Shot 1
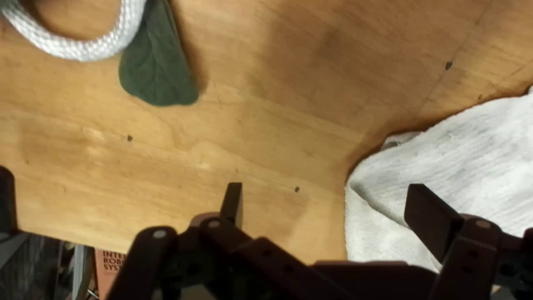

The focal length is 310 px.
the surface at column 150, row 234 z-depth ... 0.106 m
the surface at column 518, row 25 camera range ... 0.223 m
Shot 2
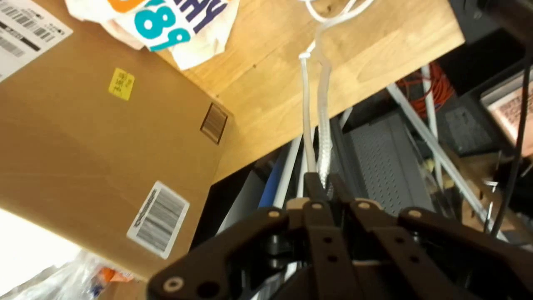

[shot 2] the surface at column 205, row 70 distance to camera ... 0.488 m
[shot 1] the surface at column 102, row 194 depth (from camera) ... 0.303 m
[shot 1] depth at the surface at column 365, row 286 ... 0.086 m
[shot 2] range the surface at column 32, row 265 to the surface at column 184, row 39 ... 0.325 m
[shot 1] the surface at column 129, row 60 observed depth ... 0.228 m
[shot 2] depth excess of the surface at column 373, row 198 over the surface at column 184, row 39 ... 0.756 m
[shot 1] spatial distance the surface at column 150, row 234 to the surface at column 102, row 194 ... 0.233 m
